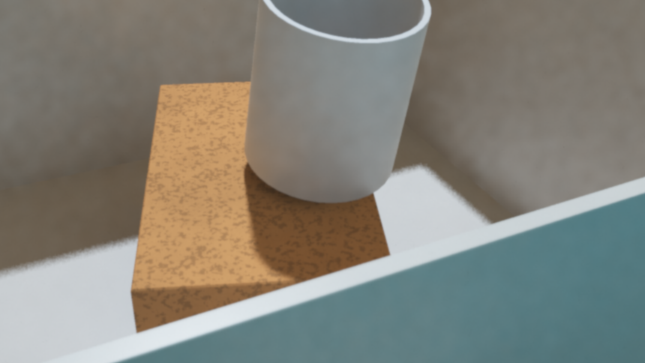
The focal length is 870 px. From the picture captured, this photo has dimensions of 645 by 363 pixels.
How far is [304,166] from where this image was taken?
0.434m

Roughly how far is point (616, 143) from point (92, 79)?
0.355m

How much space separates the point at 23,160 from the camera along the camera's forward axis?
613 mm

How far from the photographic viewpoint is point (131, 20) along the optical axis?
1.961 ft

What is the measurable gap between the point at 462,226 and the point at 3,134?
0.330 m

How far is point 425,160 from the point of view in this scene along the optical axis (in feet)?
2.305

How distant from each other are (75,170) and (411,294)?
44.3cm

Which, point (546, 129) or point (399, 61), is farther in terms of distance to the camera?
point (546, 129)

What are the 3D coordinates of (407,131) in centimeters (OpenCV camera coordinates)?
(7.3, -4.3, 73.9)

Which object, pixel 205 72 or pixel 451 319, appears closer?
pixel 451 319

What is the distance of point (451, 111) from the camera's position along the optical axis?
0.689 metres

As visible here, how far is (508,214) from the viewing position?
651 millimetres

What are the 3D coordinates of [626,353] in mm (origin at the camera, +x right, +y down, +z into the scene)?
(123, 69, 349)

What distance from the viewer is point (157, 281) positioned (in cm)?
39.5

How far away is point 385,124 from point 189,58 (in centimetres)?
25.4

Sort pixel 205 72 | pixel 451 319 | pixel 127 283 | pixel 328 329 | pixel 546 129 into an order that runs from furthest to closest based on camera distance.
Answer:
pixel 205 72
pixel 546 129
pixel 127 283
pixel 451 319
pixel 328 329

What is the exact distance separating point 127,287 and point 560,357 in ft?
1.007

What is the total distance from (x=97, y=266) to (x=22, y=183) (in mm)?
109

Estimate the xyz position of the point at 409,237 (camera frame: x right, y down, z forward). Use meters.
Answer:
(0.062, 0.040, 0.616)

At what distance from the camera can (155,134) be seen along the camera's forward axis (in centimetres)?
51.3

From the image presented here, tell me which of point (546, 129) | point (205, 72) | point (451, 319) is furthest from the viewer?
point (205, 72)

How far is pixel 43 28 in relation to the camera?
568 mm

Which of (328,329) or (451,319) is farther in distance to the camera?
(451,319)
